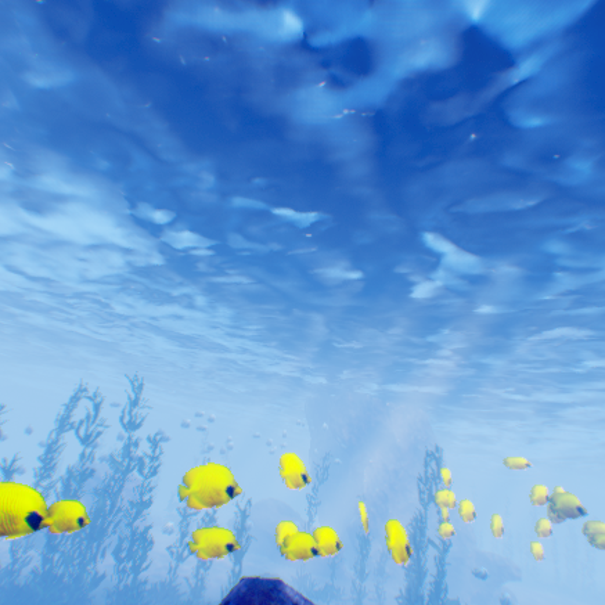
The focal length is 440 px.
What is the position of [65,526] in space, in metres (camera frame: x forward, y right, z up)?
(4.22, -2.31, -2.20)

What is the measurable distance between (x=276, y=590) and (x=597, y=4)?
894 cm

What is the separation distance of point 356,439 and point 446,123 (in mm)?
27705

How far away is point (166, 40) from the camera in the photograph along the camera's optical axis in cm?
886

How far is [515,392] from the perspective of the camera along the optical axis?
2664 cm

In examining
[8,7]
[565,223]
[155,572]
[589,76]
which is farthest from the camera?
[155,572]

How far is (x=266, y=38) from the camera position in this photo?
842 cm

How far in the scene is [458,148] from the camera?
9.94 meters

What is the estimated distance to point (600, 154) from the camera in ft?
30.8

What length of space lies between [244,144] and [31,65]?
4.70 metres

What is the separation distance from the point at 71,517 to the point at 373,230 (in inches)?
433

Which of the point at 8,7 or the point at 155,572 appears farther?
the point at 155,572

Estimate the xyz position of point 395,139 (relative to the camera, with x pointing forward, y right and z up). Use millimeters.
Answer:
(10028, 2057, 3554)

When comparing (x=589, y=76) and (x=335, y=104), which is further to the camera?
(x=335, y=104)

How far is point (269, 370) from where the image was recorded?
106 ft

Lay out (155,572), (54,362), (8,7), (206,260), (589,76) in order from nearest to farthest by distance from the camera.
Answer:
1. (589,76)
2. (8,7)
3. (206,260)
4. (155,572)
5. (54,362)

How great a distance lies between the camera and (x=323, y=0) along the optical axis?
7.64 meters

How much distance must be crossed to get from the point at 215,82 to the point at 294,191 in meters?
3.59

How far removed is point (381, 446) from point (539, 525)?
74.8ft

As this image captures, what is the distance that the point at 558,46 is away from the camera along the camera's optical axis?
298 inches

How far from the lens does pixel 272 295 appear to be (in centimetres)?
1928

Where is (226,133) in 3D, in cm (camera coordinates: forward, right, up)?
(1082, -178, 393)

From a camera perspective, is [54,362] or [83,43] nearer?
[83,43]
